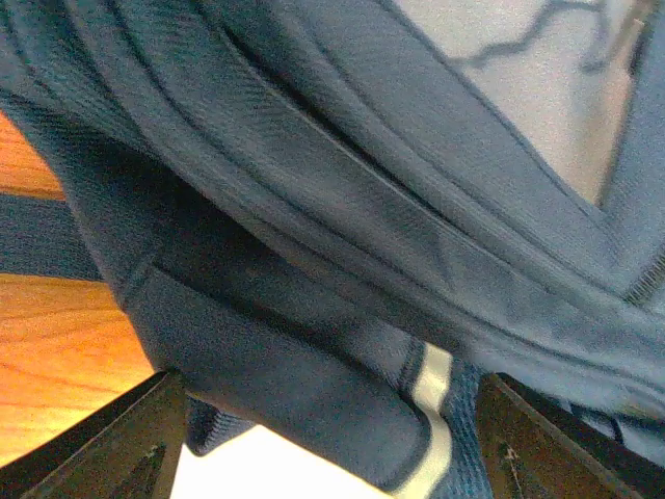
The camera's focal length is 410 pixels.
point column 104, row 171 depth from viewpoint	11.6 centimetres.
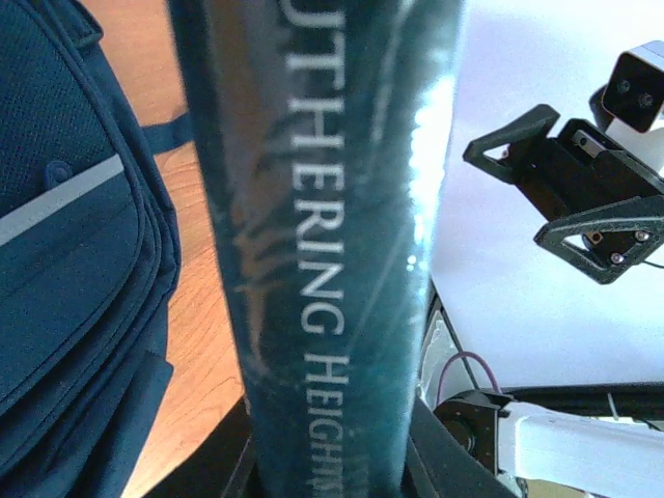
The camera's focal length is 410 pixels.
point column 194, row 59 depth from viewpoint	3.3 centimetres.
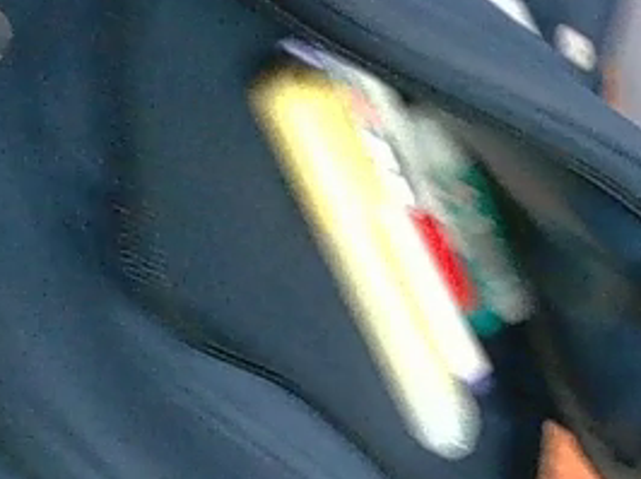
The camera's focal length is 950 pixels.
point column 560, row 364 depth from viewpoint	29.2 centimetres.
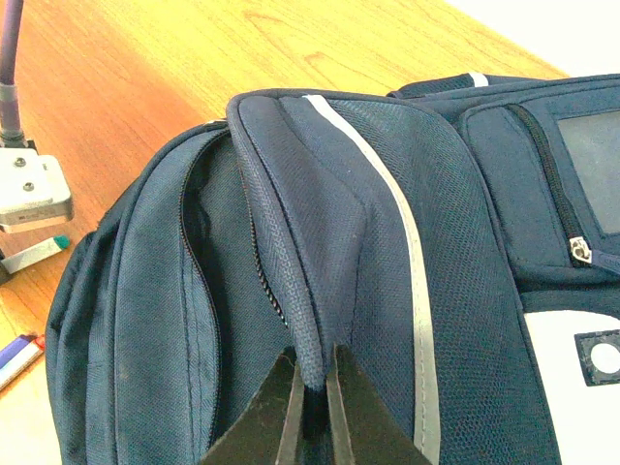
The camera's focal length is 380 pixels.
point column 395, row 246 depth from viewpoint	15.0 centimetres.
